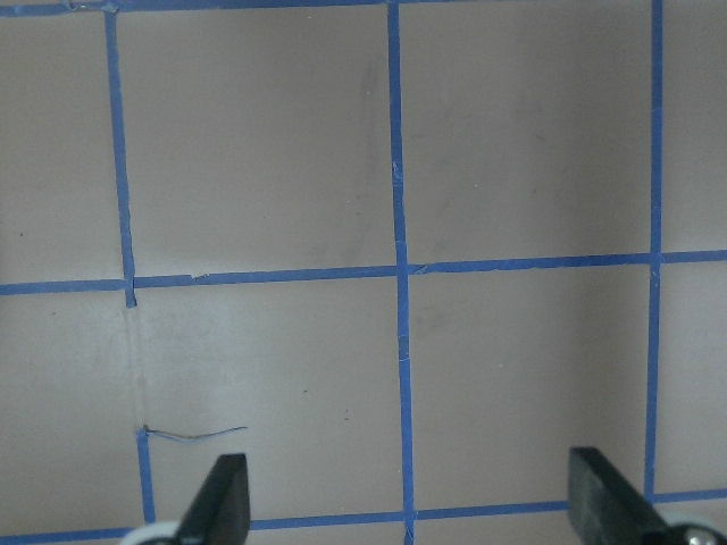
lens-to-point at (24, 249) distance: 18.5 inches.
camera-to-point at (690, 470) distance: 20.7 inches.
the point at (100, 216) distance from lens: 18.5 inches.
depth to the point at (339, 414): 19.8 inches.
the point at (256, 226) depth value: 18.7 inches.
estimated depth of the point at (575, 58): 18.4 inches.
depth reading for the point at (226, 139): 18.3 inches.
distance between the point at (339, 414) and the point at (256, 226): 7.6 inches.
